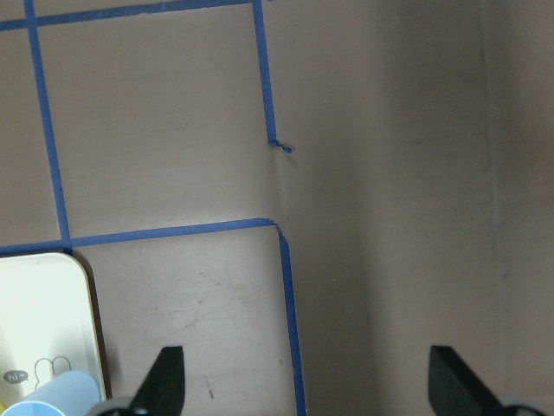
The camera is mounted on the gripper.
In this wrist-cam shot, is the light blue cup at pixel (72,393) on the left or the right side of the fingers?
left
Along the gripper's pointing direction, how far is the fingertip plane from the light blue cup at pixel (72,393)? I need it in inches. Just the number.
9.0
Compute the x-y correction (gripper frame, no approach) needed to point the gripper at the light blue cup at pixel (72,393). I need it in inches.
left 8.7, then down 6.0
